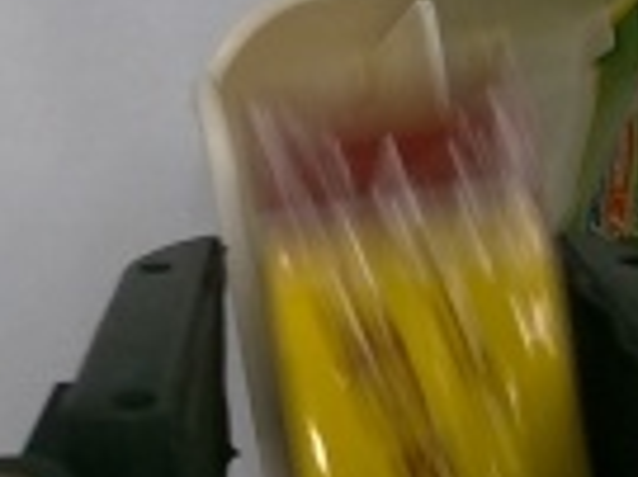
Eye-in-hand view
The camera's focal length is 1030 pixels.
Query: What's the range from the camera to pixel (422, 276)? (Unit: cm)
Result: 10 centimeters
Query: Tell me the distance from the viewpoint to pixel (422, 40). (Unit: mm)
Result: 151 millimeters
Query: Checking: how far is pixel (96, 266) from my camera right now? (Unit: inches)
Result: 8 inches
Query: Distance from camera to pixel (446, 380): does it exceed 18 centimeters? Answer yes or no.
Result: no
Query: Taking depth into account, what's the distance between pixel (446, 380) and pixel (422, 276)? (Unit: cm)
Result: 1 centimeter
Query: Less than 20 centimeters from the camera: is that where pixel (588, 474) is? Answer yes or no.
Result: yes
